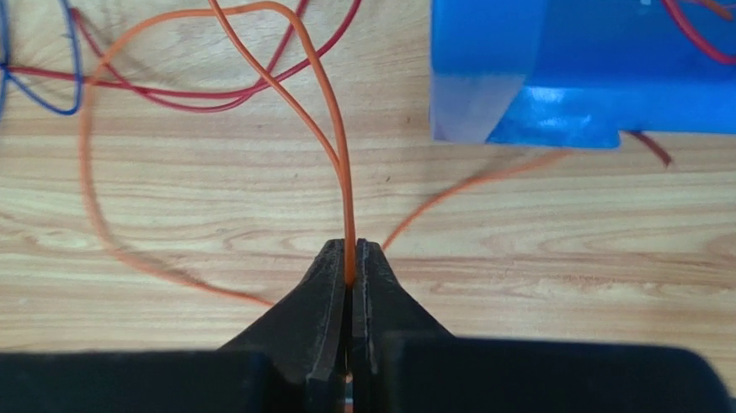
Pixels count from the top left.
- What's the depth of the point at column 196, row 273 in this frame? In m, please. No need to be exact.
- 0.23m
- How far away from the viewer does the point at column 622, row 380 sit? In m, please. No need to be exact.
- 0.03m
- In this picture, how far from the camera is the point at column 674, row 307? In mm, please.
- 206mm
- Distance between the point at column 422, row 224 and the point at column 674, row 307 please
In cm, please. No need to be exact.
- 10cm
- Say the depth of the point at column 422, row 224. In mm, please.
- 201mm
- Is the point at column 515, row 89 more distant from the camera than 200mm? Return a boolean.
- false
